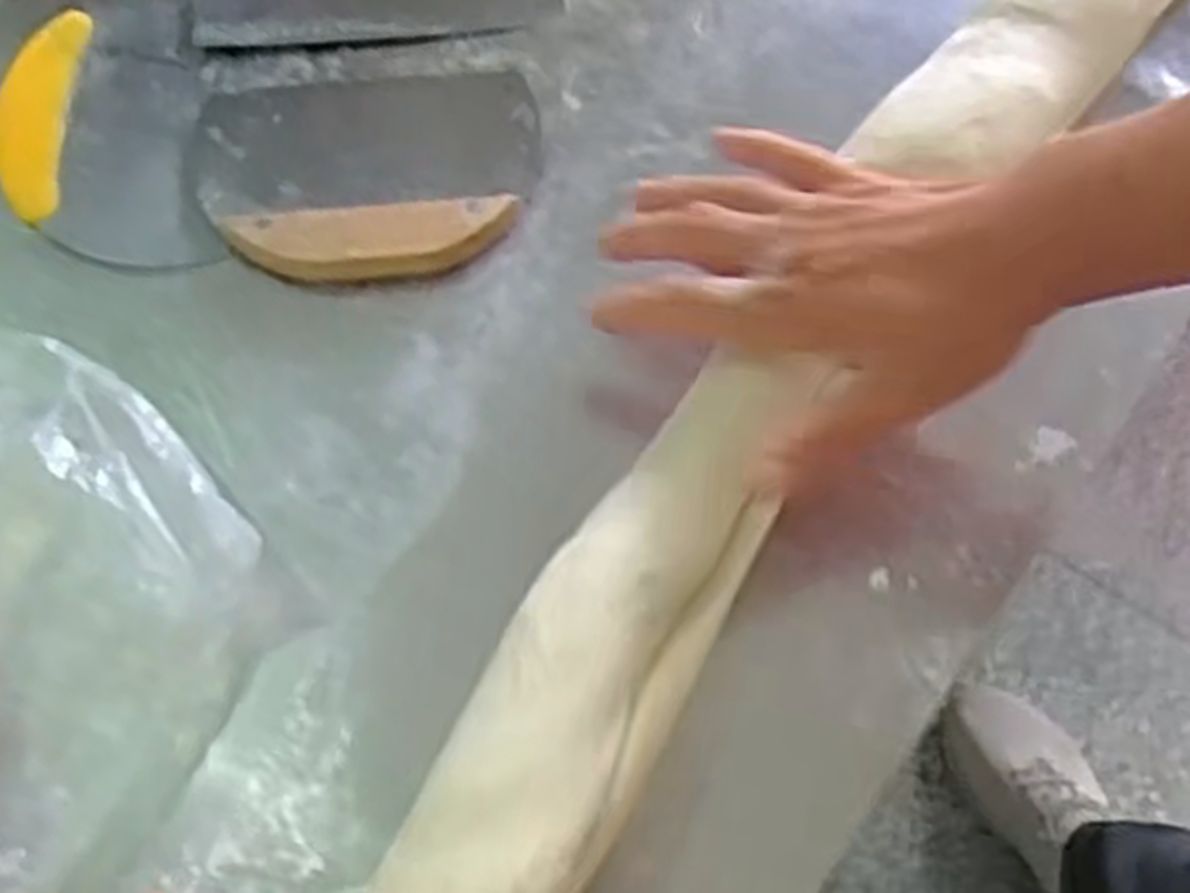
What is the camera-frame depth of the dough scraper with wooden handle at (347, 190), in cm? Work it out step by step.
Opposite edges: (196, 192), (541, 169)
True size across the view ≈ 15.4 cm
Size in the image = √((541 − 196)² + (192 − 169)²) = 346 px
Focal length ≈ 1420 px
Depth = focal length × true size / size in the image = 1420 × 15.4 / 346 = 63.2 cm
